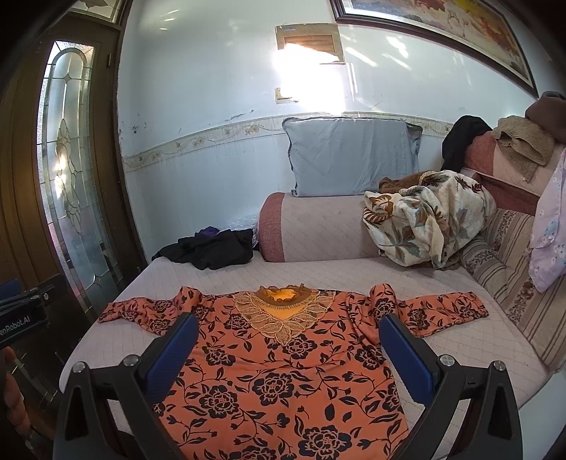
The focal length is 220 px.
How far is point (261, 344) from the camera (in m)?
0.442
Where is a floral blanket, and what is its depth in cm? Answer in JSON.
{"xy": [428, 216], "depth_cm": 57.9}
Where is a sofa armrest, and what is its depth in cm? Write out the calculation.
Location: (318, 226)
Endpoints: (257, 228), (363, 223)
Size in pixels = √((363 − 257)² + (228 − 223)²) = 106 px
Real size ≈ 42.3 cm
Depth = focal length × real size ÷ size in pixels = 220 × 42.3 ÷ 106 = 87.8 cm
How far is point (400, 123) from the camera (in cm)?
77.7
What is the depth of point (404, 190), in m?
0.694
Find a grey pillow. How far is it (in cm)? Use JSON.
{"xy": [350, 156], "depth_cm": 84.4}
